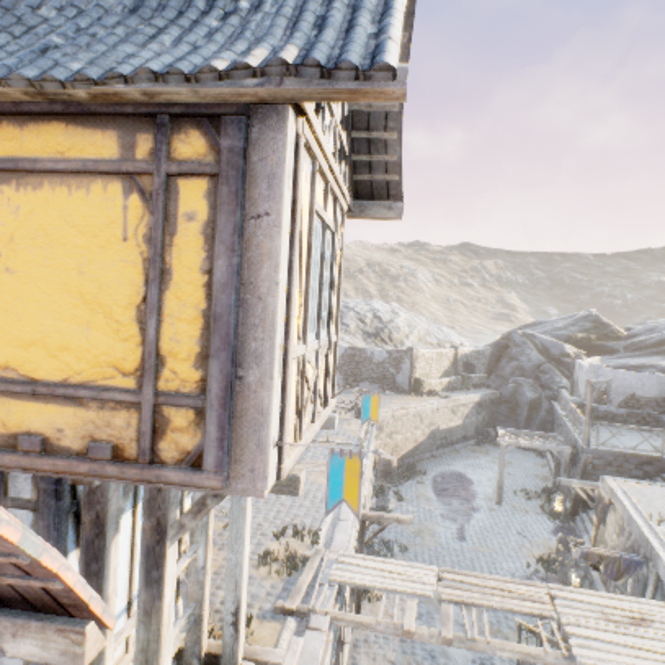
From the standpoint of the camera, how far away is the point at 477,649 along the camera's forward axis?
8702mm

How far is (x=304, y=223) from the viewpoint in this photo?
4873mm

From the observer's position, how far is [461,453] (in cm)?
3402

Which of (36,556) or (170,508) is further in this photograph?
(170,508)

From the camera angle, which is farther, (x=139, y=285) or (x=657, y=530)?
(x=657, y=530)

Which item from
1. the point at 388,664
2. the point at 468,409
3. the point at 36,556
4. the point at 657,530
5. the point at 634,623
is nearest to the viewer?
the point at 36,556

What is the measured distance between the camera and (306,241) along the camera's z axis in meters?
5.01

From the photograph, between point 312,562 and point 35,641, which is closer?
point 35,641

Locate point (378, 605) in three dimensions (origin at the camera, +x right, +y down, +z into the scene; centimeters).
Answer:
(137, 813, 1593)

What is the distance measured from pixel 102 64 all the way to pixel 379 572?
9915mm

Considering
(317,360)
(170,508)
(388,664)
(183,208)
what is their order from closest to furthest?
1. (183,208)
2. (170,508)
3. (317,360)
4. (388,664)

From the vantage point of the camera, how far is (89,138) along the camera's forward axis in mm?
4141

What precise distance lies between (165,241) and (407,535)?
19546 mm

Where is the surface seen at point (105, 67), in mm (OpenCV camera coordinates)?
(-1681, -1964, 3801)

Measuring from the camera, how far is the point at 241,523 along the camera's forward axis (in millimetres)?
7592

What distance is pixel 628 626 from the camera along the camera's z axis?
9172 millimetres

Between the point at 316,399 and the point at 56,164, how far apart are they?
3459 mm

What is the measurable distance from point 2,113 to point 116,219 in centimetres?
130

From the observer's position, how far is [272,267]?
4.03m

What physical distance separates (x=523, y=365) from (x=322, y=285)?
36.3m

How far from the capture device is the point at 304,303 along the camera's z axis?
509cm

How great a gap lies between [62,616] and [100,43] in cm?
420

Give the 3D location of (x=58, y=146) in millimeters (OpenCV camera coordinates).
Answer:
(-2222, -1513, 4177)
